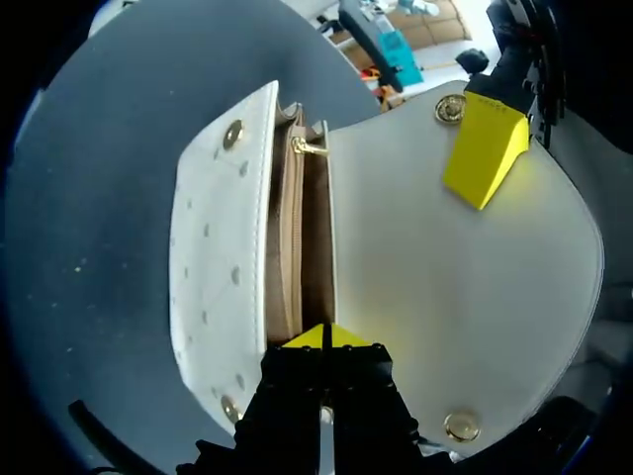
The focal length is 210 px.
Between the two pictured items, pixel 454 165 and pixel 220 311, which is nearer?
pixel 454 165

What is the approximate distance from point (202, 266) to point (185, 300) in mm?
41

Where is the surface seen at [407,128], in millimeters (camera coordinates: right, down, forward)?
(41, -60, 88)

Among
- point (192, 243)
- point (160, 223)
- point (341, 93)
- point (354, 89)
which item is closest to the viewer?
point (192, 243)

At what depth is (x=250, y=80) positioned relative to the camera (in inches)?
8.31

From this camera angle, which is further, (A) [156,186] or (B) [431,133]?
(A) [156,186]

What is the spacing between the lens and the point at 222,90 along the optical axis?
0.592 feet

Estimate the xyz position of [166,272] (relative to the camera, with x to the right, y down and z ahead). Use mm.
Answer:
(-146, 24, 149)

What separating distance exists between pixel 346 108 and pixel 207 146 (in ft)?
1.331

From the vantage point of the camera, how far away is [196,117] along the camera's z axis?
0.162 m

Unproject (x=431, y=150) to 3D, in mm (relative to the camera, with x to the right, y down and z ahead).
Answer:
(47, -43, 80)

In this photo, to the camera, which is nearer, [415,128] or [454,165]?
[454,165]

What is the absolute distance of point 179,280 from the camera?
0.131 m

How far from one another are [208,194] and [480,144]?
14.1cm

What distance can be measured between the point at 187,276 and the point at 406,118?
168 millimetres

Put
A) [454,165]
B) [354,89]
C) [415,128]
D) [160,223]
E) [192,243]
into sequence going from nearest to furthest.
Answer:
1. [454,165]
2. [415,128]
3. [192,243]
4. [160,223]
5. [354,89]

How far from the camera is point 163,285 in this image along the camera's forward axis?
0.145 m

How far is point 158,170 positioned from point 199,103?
0.304ft

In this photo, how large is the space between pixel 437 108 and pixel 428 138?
0.061 feet

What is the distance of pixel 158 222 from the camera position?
14.3 cm

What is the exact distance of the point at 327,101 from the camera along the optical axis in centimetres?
35.4

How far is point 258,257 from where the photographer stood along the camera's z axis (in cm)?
8.8

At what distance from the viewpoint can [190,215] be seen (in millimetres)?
123
